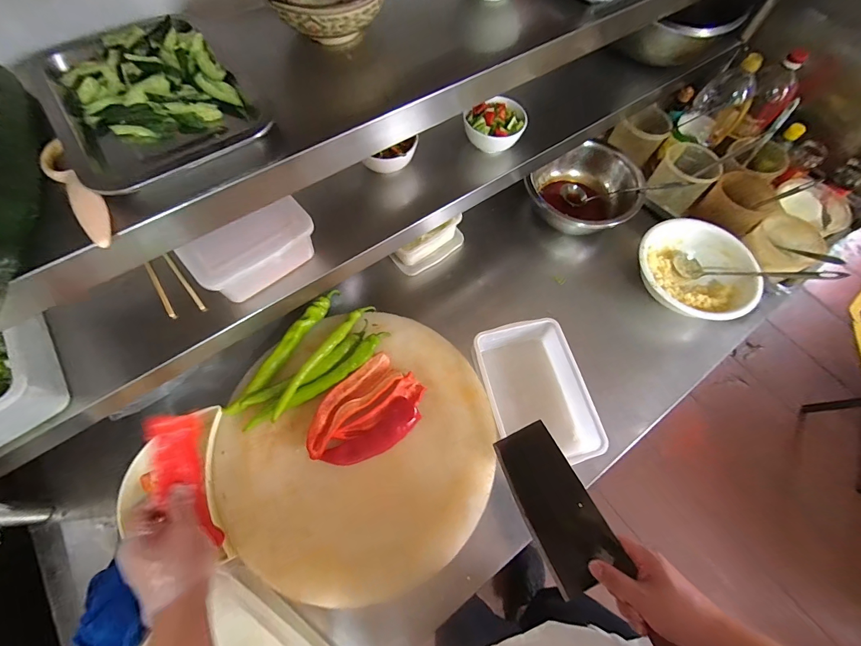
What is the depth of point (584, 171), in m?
0.834
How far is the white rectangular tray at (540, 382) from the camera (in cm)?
69.5
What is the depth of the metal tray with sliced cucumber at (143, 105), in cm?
40.9
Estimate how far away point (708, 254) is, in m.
0.763
